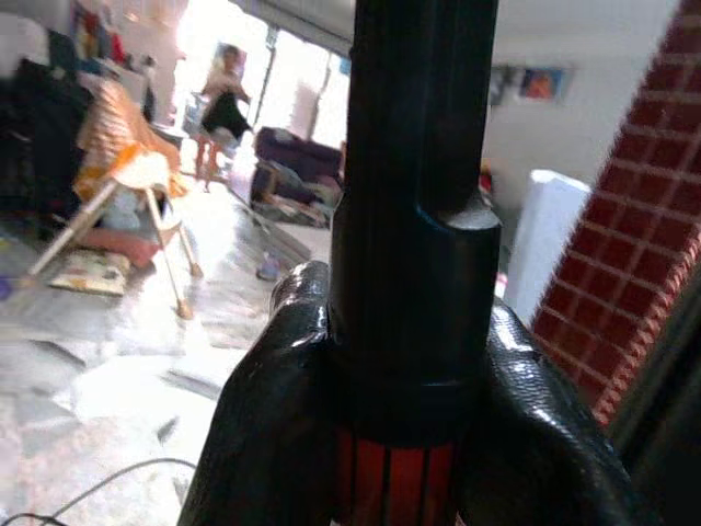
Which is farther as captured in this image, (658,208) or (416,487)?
(658,208)

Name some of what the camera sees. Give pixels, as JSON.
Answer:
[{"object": "folding stand", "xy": [130, 186]}, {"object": "person", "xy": [225, 103]}]

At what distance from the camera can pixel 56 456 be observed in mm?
1131

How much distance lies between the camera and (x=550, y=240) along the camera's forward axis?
101.3cm

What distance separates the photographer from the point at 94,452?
1175mm

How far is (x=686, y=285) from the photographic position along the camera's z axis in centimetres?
62.8

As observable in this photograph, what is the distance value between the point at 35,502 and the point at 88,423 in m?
0.263

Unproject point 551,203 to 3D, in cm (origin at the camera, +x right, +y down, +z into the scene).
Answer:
(44.6, -13.8, 98.8)

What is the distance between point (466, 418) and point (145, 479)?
132.8 centimetres

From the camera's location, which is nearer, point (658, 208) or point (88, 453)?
point (658, 208)

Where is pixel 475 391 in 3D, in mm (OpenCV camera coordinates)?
(17, 17, 60)

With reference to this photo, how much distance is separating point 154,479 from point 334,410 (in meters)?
1.320

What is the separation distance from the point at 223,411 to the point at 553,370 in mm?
46

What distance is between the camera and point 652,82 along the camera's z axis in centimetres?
68.5

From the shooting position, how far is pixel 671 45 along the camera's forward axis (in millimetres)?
668

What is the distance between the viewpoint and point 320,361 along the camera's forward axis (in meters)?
0.062

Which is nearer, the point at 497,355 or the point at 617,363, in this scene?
the point at 497,355

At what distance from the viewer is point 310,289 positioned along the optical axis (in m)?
0.077
